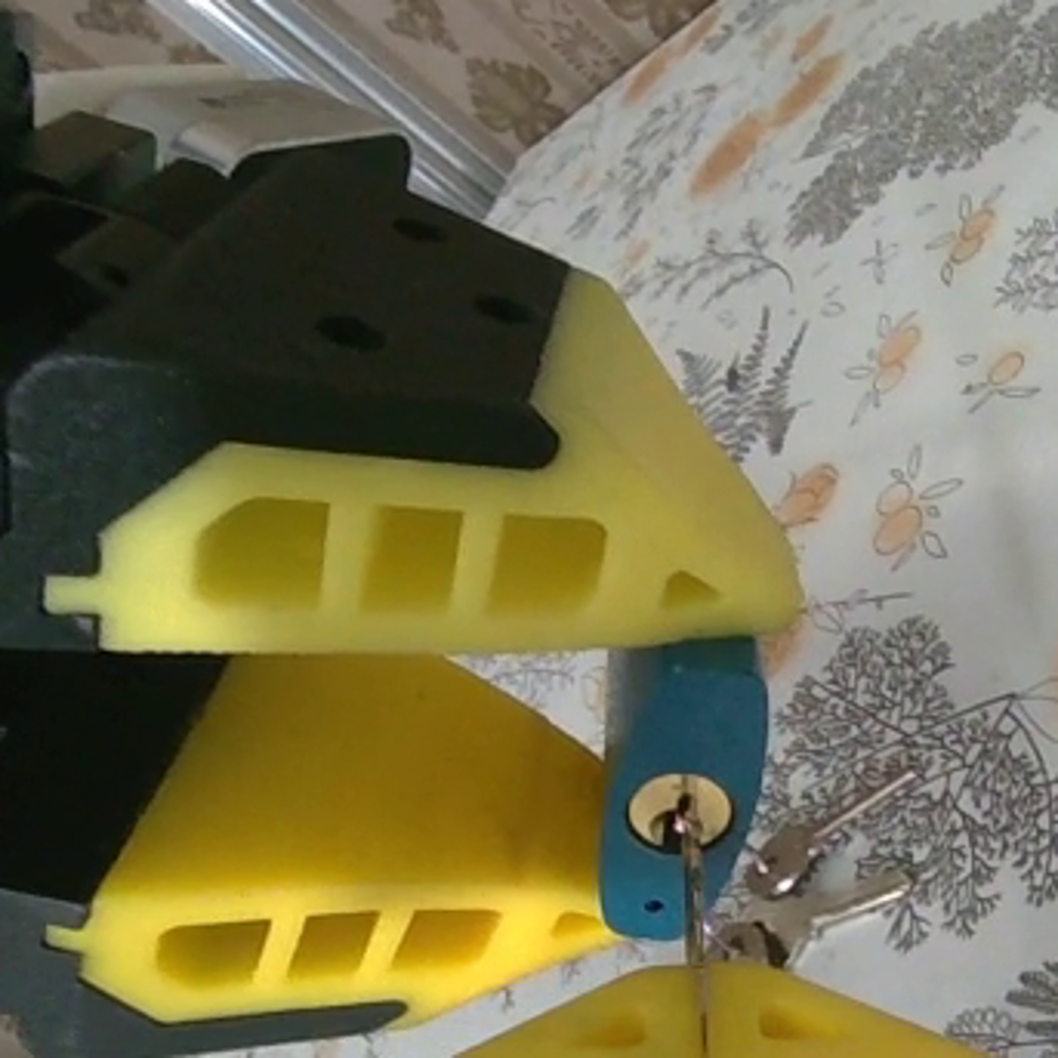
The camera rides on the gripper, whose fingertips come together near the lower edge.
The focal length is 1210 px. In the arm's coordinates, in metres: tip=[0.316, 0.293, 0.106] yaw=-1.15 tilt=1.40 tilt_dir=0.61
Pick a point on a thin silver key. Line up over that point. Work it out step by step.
Thin silver key: pixel (692, 923)
Where the gripper would land: below the image
Offset right in the image ≈ -0.015 m
Offset up in the image ≈ 0.023 m
Image right, in the arm's axes = (cos(yaw), sin(yaw)) = (cos(-1.15), sin(-1.15)) = (0.408, -0.913)
Image up, in the arm's axes = (-sin(yaw), cos(yaw)) = (0.913, 0.408)
Move = offset right × image right + offset up × image up = -0.015 × (0.408, -0.913) + 0.023 × (0.913, 0.408) = (0.015, 0.023) m
Target = tip + move = (0.316, 0.293) + (0.015, 0.023) = (0.331, 0.316) m
Length of the move = √(0.015² + 0.023²) = 0.027 m
Already lined up (within 0.02 m)? 0.027 ≥ 0.02, so no
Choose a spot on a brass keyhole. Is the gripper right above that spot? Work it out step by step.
Brass keyhole: pixel (677, 815)
Where the gripper would land: below the image
Offset right in the image ≈ -0.008 m
Offset up in the image ≈ 0.029 m
Image right, in the arm's axes = (cos(yaw), sin(yaw)) = (cos(-1.15), sin(-1.15)) = (0.408, -0.913)
Image up, in the arm's axes = (-sin(yaw), cos(yaw)) = (0.913, 0.408)
Move = offset right × image right + offset up × image up = -0.008 × (0.408, -0.913) + 0.029 × (0.913, 0.408) = (0.023, 0.019) m
Target = tip + move = (0.316, 0.293) + (0.023, 0.019) = (0.339, 0.312) m
Length of the move = √(0.023² + 0.019²) = 0.030 m
Lined up (within 0.02 m)? 0.030 ≥ 0.02, so no
